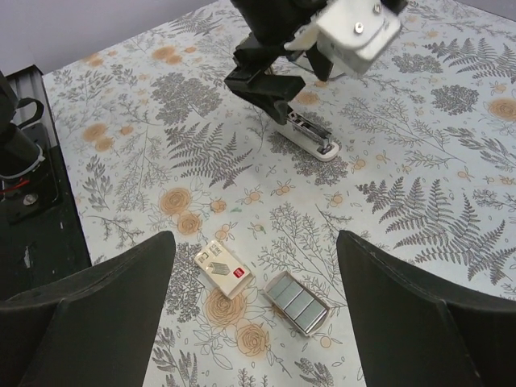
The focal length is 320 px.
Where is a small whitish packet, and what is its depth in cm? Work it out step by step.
Pixel: (222, 268)
Edge pixels: (203, 248), (243, 288)
Size in pixels = √((243 − 203)² + (288 − 248)²) = 57 px
True size ≈ 5.7 cm
Depth = focal length × true size ÷ size in pixels = 320 × 5.7 ÷ 57 = 32.0 cm
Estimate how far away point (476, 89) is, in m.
0.418
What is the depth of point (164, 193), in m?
0.397
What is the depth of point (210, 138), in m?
0.441
